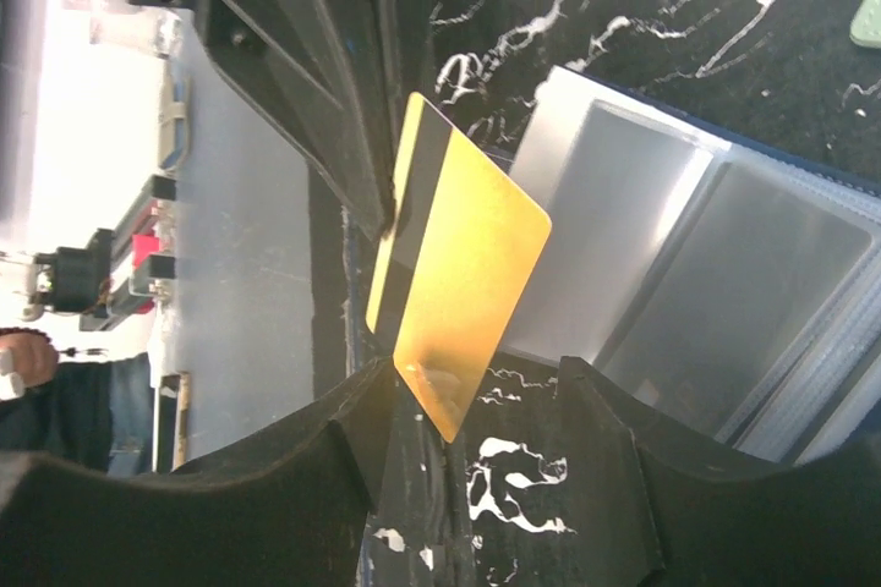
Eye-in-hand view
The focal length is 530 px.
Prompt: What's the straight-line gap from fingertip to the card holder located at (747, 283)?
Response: Roughly 0.085 m

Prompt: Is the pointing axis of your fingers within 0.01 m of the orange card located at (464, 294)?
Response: No

